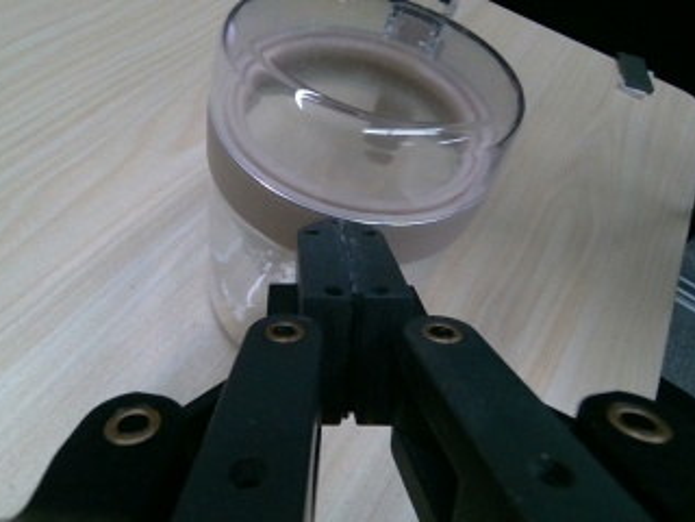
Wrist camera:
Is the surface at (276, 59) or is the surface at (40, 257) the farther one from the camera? surface at (40, 257)
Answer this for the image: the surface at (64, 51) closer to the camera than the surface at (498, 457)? no
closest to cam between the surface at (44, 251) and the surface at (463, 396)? surface at (463, 396)
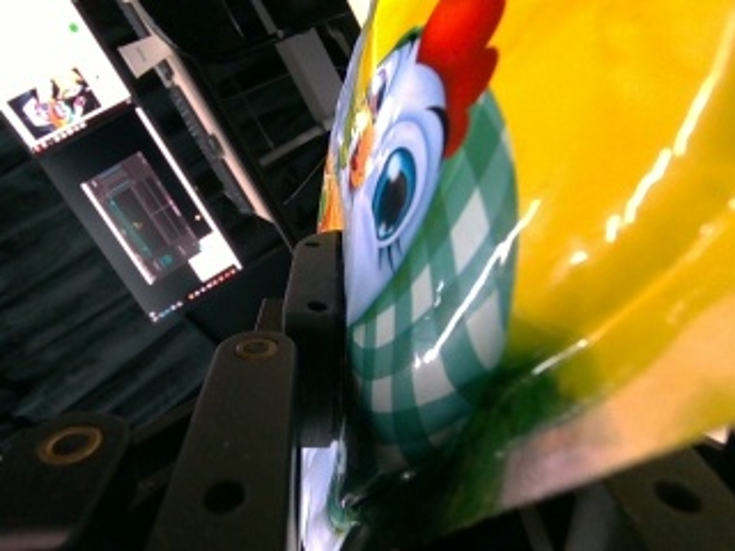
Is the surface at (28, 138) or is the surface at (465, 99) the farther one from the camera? surface at (28, 138)
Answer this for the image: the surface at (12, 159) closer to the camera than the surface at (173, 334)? yes
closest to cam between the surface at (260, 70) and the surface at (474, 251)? surface at (474, 251)
